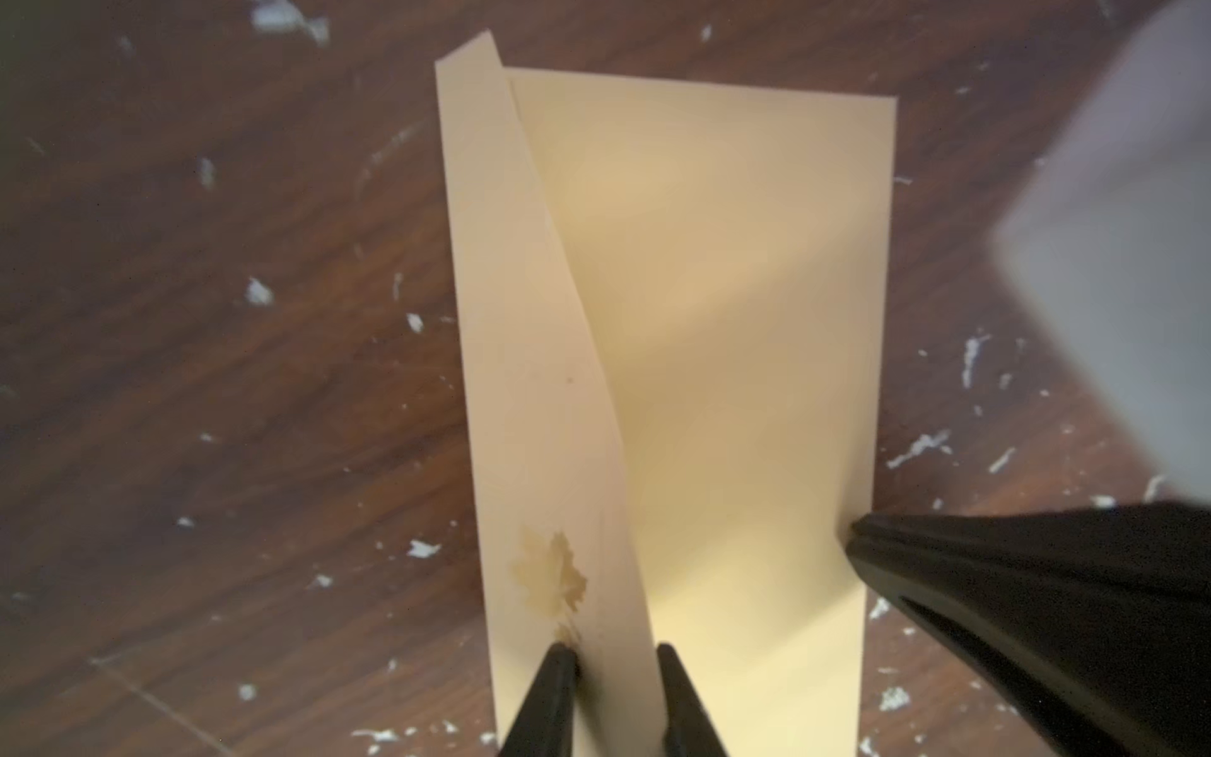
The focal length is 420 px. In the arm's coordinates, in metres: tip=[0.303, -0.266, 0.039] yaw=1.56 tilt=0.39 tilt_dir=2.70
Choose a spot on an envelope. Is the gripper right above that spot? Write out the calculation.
Envelope: at (670, 216)
Where the gripper would land: (604, 635)
Gap right in the picture: about 0.018 m
Gap up in the picture: about 0.088 m
Picture right, in the arm's axes = (cos(yaw), sin(yaw)) = (cos(1.56), sin(1.56)) = (0.011, 1.000)
Picture up, in the arm's axes = (-sin(yaw), cos(yaw)) = (-1.000, 0.011)
Move = gap right * picture right + gap up * picture up = 0.018 * (0.011, 1.000) + 0.088 * (-1.000, 0.011) = (-0.088, 0.019) m
New position = tip + move = (0.303, -0.266) + (-0.088, 0.019) = (0.215, -0.247) m
Length of the move = sqrt((-0.088)^2 + 0.019^2) = 0.090 m
Lined up (within 0.02 m)? 0.090 >= 0.02, so no
